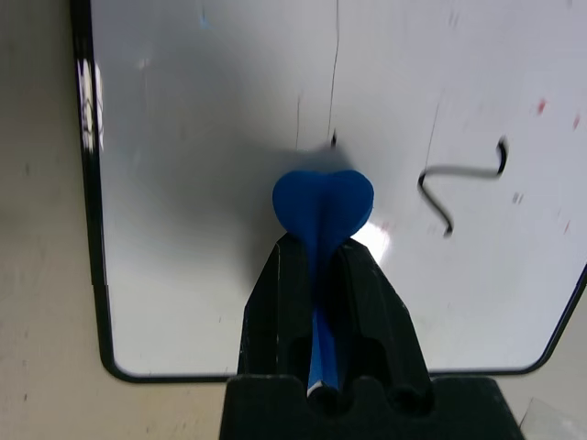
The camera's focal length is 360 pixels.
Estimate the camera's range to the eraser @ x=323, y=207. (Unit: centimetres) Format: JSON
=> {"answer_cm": 11.4}
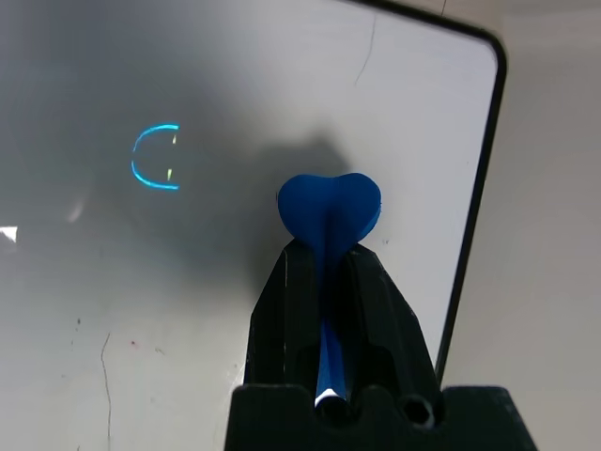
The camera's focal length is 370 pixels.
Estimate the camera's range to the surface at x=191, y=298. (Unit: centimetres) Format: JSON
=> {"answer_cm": 13.5}
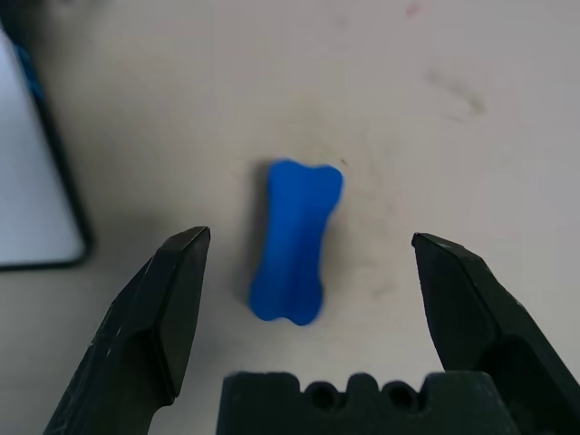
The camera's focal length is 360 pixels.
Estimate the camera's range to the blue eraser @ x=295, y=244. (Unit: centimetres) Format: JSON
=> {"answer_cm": 15.6}
